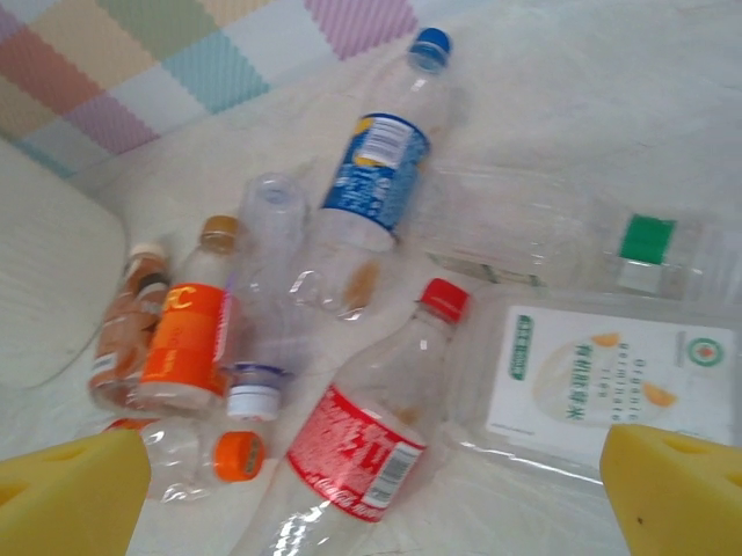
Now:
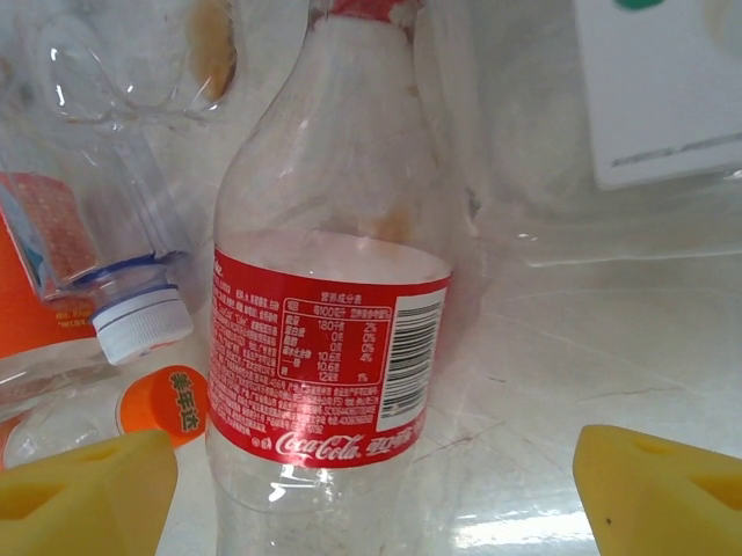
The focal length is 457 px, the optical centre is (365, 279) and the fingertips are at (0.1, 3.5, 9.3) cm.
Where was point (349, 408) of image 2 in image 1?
[357, 480]
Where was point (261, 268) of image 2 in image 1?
[351, 403]
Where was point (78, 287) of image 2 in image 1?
[236, 368]
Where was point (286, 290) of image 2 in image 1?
[358, 416]
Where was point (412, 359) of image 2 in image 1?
[392, 474]
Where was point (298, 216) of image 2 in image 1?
[373, 389]
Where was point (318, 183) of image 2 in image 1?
[388, 379]
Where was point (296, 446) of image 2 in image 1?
[327, 486]
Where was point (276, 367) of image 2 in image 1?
[336, 446]
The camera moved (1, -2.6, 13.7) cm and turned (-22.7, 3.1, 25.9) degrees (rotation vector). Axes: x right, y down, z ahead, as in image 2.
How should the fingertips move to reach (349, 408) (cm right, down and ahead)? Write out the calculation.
Same point in image 1: (357, 480)
Lens distortion: small
With the camera's turn undone = (357, 480) rotated by (22.7, -3.1, -25.9) degrees = (377, 283)
Shift in y = 283 − 408 = -125 px
Pixels from centre = 283 − 279 = 4 px
Depth = (focal length × move down − pixels from centre × move ahead) ÷ shift = (457 × (-2.6) − 4 × 13.7) ÷ (-125) = (-1188.2 − 54.8) ÷ (-125) = -1243 ÷ (-125) = 9.9 cm
Right of the camera = (x − centre x) × depth ÷ focal length = (349 − 365) × 9.9 ÷ 457 = -0.3 cm
Down from the camera = (y − centre y) × depth ÷ focal length = (408 − 279) × 9.9 ÷ 457 = 2.8 cm
From the fingertips = (right, down, depth) − fingertips = (-0.3, 2.8, 9.9) − (0.1, 3.5, 9.3) = (-0.4, -0.7, 0.6) cm
Between the fingers? maybe
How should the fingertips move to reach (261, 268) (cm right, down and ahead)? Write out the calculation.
Same point in image 1: (351, 403)
Lens distortion: small
With the camera's turn undone = (351, 403) rotated by (22.7, -3.1, -25.9) degrees = (342, 224)
Shift in x = 342 − 261 = 81 px
Pixels from centre = 342 − 365 = -23 px
Depth = (focal length × move right − pixels from centre × move ahead) ÷ shift = (457 × 1 − (-23) × 13.7) ÷ 81 = (457 − (-315.1)) ÷ 81 = 772.1 ÷ 81 = 9.5 cm
Right of the camera = (x − centre x) × depth ÷ focal length = (261 − 365) × 9.5 ÷ 457 = -2.2 cm
Down from the camera = (y − centre y) × depth ÷ focal length = (268 − 279) × 9.5 ÷ 457 = -0.2 cm
From the fingertips = (right, down, depth) − fingertips = (-2.2, -0.2, 9.5) − (0.1, 3.5, 9.3) = (-2.3, -3.7, 0.2) cm
Between the fingers? no
